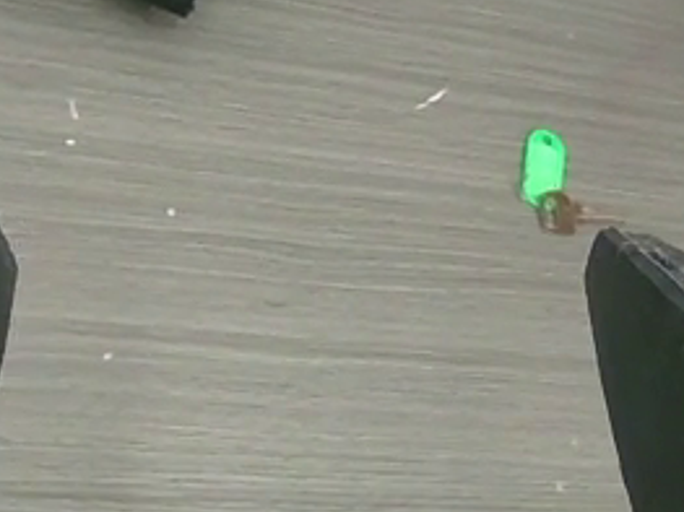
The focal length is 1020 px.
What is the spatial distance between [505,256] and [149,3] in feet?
0.712

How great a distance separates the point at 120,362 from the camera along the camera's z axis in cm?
42.2

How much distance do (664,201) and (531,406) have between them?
0.507ft

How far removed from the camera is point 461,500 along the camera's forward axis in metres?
0.445

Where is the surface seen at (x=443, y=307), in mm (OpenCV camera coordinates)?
(47, 23, 482)

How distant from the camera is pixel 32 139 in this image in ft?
1.478

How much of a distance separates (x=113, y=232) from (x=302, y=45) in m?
0.148

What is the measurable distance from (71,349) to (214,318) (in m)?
0.061

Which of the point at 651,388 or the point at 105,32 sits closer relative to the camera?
the point at 651,388

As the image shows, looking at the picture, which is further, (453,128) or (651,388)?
(453,128)

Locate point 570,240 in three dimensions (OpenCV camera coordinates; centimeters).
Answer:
(11.6, -0.9, 52.3)

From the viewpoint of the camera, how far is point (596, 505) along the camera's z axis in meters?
0.464

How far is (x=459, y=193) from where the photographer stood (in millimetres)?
513

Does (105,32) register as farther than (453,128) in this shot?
No

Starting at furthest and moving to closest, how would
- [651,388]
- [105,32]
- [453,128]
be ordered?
[453,128] → [105,32] → [651,388]

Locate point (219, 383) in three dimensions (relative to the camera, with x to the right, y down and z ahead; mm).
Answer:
(-51, 52, 432)

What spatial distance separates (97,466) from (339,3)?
0.897 feet

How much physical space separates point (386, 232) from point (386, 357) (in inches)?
2.46

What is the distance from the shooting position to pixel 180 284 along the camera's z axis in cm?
44.4

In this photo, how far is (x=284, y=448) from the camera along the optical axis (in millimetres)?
429

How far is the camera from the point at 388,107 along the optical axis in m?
0.522

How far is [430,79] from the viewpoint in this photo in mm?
539

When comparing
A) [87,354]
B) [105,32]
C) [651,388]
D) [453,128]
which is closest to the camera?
[651,388]
